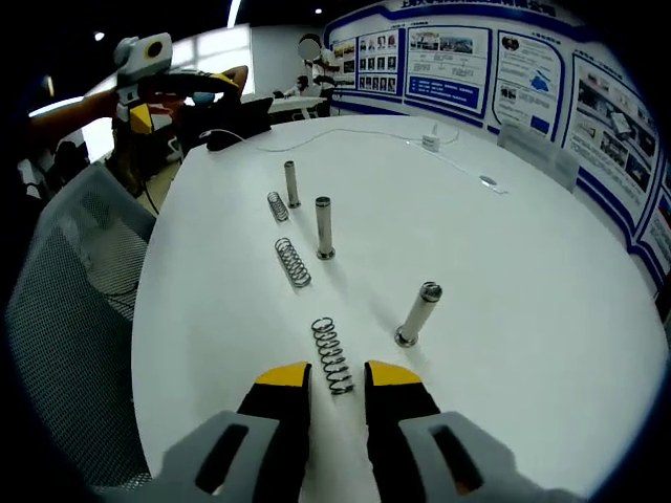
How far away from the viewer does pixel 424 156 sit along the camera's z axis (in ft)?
1.375

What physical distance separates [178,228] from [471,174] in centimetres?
52.1

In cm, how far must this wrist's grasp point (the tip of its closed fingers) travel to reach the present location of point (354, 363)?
1.1

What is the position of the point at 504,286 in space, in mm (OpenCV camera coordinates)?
(164, 27, 173)

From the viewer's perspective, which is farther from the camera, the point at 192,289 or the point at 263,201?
the point at 263,201

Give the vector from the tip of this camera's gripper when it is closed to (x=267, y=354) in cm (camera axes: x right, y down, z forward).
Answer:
(-5.2, 0.3, 1.0)

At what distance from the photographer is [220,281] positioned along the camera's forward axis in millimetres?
180

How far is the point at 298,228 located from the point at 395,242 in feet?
0.337

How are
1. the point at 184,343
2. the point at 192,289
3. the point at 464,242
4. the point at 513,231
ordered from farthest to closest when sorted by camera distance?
1. the point at 513,231
2. the point at 464,242
3. the point at 192,289
4. the point at 184,343

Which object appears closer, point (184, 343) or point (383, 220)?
point (184, 343)

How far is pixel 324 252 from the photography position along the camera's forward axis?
195mm

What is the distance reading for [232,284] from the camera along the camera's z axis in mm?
178

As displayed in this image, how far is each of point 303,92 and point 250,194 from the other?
291.1 centimetres

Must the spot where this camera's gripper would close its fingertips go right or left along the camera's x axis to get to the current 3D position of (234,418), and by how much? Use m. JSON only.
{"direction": "left", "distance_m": 0.039}

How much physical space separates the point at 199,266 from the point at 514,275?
33.0cm

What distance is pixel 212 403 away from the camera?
105 mm

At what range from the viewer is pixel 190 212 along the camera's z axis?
0.270 metres

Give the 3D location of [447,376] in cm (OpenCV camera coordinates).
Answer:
(7.3, 7.9, 12.1)

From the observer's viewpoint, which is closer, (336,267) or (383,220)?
(336,267)

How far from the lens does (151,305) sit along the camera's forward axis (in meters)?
0.156

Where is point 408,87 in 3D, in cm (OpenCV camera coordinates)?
(87.8, -218.0, 207.9)

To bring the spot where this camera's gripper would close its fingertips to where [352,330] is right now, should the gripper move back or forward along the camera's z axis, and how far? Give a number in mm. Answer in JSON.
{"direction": "forward", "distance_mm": 25}

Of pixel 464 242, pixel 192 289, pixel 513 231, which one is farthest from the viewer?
pixel 513 231

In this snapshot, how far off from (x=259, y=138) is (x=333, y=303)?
58.9 cm

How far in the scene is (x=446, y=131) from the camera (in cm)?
70.1

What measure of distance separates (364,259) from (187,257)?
19.0cm

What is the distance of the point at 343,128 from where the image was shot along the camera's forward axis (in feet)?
1.960
